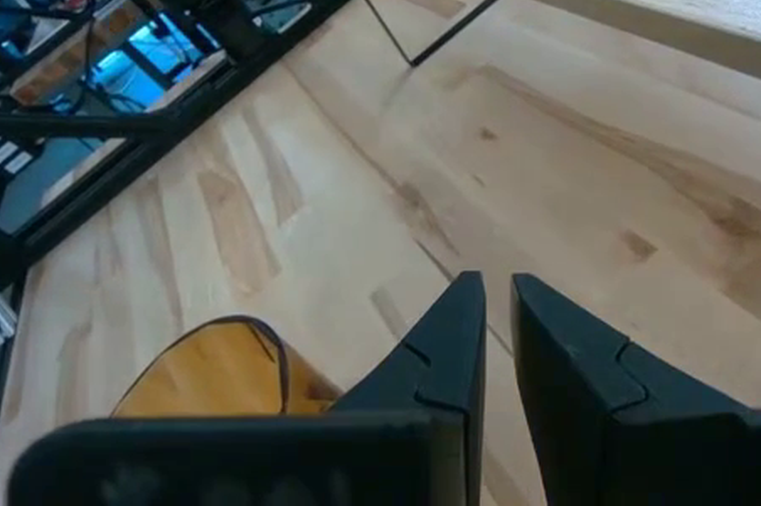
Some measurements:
<question>If the gripper must move away from the tumbler near x=218, y=375, should it shift right or left in this view?</question>
<answer>right</answer>
<question>Suppose a camera move to centre the tumbler near x=218, y=375 is too small. Which side of centre will the tumbler near x=218, y=375 still be on, left or right?</question>
<answer>left</answer>
